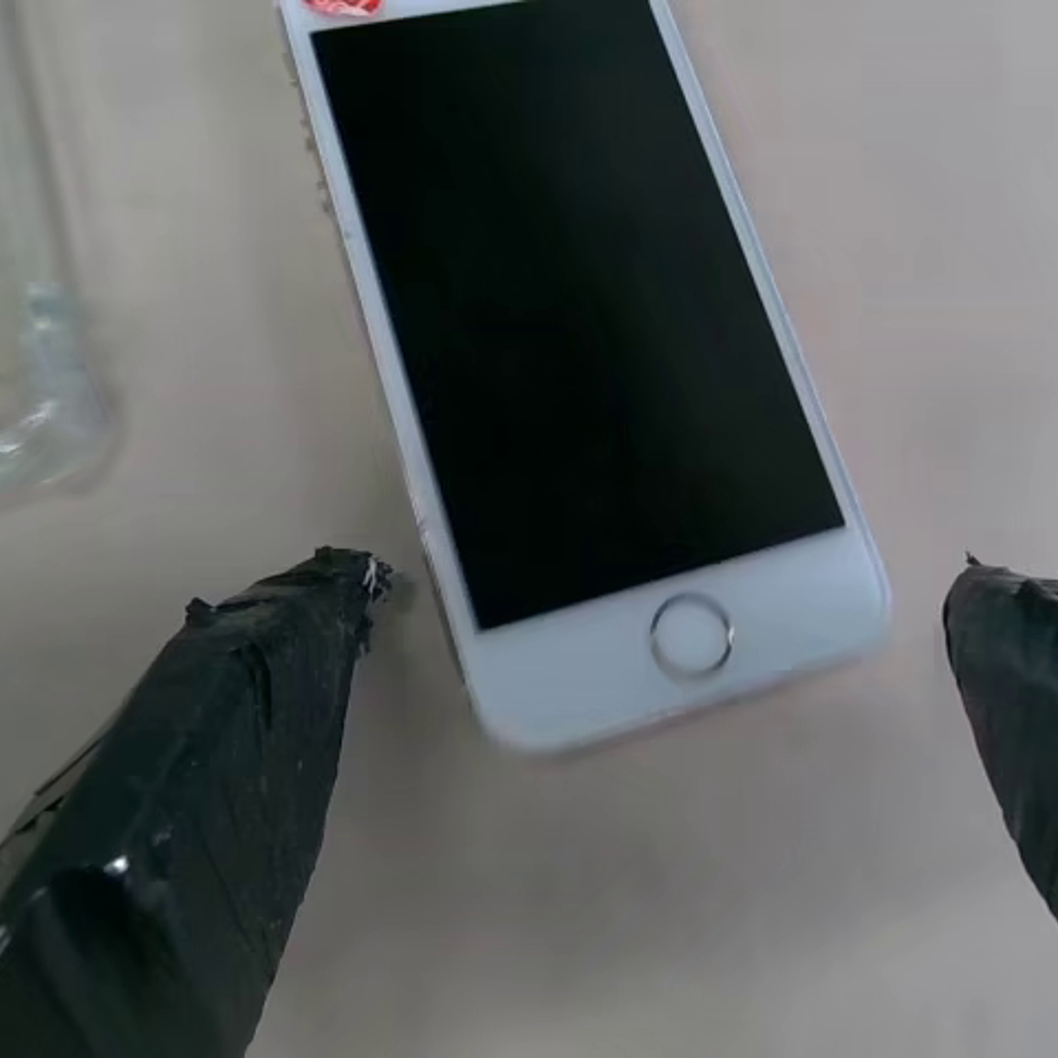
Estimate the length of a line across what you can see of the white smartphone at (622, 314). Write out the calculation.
Real size ≈ 5.6 cm
Edge pixels: (385, 387), (769, 270)
Apparent size = sqrt((769 - 385)^2 + (387 - 270)^2) = 401 px
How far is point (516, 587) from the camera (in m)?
0.10
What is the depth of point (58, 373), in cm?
11.3
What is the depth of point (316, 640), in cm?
8.4
